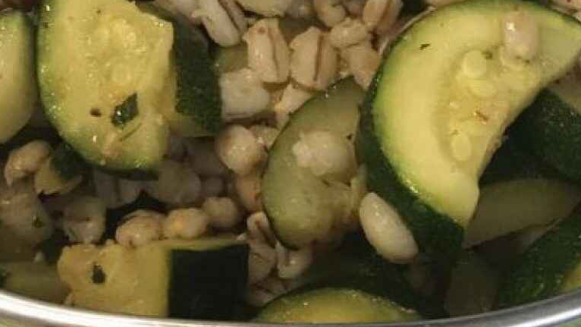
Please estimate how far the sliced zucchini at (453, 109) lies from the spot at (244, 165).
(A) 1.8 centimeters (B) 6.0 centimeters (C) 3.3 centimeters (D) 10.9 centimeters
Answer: (C)
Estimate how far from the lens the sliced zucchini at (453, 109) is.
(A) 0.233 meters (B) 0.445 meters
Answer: (A)
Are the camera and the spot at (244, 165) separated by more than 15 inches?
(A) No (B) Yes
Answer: (A)
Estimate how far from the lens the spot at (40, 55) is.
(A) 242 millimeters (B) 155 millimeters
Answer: (A)
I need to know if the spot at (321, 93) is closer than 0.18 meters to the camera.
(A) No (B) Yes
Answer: (A)
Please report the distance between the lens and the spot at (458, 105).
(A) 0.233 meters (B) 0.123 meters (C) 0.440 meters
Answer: (A)
